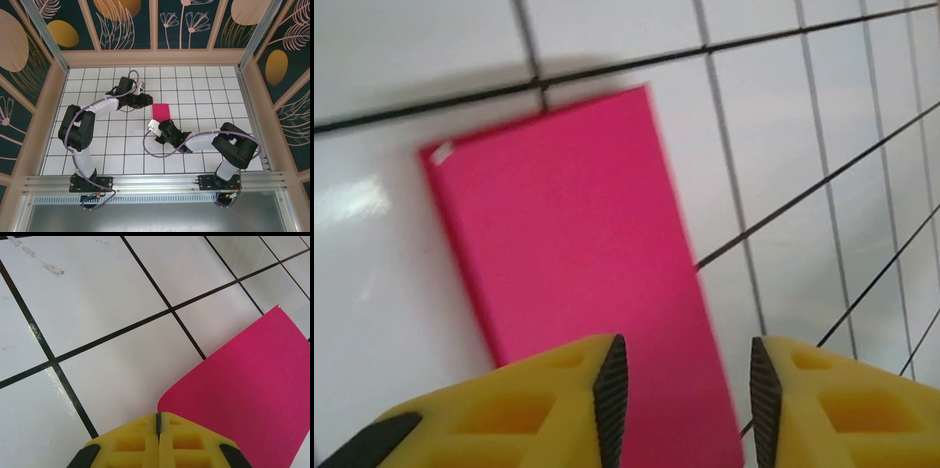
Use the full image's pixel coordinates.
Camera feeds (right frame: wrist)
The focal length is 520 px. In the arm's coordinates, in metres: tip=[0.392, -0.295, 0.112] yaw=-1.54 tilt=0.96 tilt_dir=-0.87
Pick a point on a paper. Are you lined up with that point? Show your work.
Paper: pixel (580, 247)
Spot straight below the gripper: (471, 301)
Gap right in the image ≈ 0.036 m
Gap up in the image ≈ 0.014 m
Image right, in the arm's axes = (cos(yaw), sin(yaw)) = (cos(-1.54), sin(-1.54)) = (0.031, -1.000)
Image up, in the arm's axes = (-sin(yaw), cos(yaw)) = (1.000, 0.031)
Move = gap right · image right + gap up · image up = 0.036 · (0.031, -1.000) + 0.014 · (1.000, 0.031) = (0.015, -0.036) m
Goal = tip + move = (0.392, -0.295) + (0.015, -0.036) = (0.407, -0.331) m
Length of the move = √(0.015² + (-0.036)²) = 0.039 m
Lined up (within 0.02 m)? 0.039 ≥ 0.02, so no
